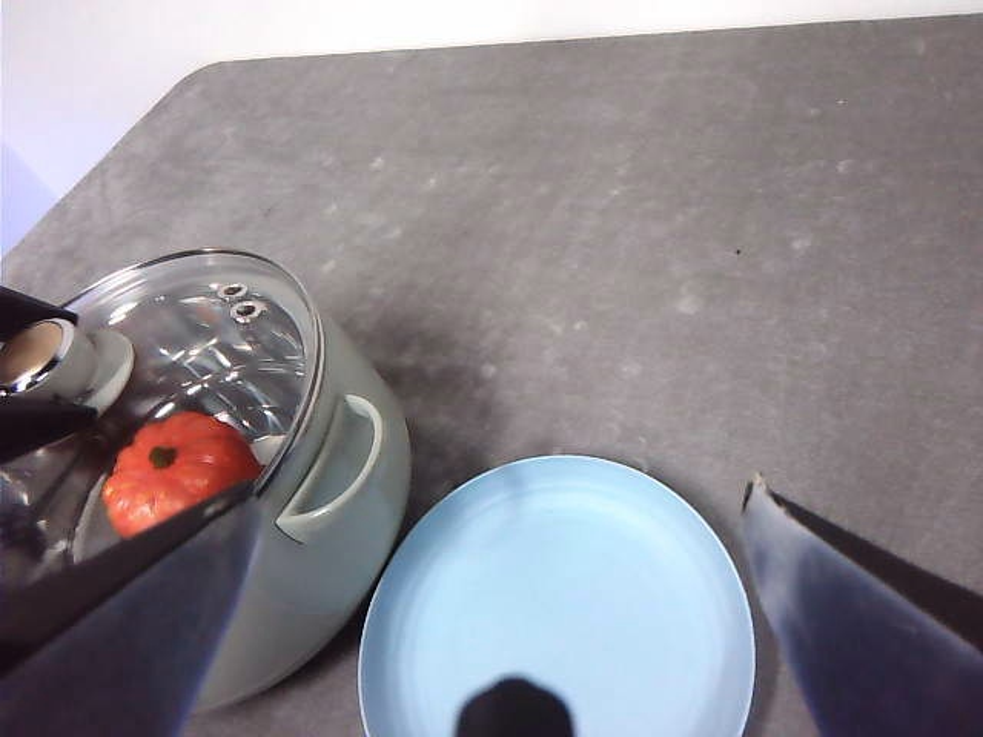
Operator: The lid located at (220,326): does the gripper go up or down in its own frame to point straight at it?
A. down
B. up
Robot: A
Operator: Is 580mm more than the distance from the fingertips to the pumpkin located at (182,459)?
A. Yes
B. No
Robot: A
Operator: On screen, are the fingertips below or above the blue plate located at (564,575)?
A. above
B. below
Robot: A
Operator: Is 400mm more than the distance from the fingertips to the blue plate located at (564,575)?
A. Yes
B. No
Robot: A
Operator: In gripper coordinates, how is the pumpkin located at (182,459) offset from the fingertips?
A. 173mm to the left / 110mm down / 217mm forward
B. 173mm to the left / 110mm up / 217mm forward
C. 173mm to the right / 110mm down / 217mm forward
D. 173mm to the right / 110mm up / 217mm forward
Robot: A
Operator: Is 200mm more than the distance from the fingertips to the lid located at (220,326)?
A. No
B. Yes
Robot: A
